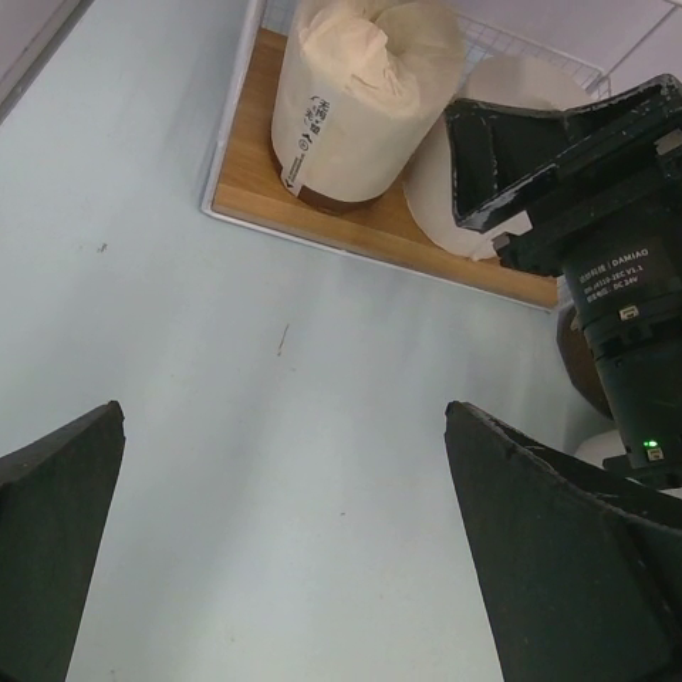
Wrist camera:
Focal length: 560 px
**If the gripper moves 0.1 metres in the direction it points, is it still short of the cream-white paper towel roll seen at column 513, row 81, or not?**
yes

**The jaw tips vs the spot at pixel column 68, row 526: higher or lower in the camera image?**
higher

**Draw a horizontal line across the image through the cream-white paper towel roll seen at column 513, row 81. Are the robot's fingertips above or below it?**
below

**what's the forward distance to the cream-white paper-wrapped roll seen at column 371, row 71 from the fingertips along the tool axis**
roughly 24.0 centimetres

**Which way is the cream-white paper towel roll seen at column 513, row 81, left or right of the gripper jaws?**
right

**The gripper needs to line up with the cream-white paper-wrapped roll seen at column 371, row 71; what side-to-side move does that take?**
5.0 centimetres to the right

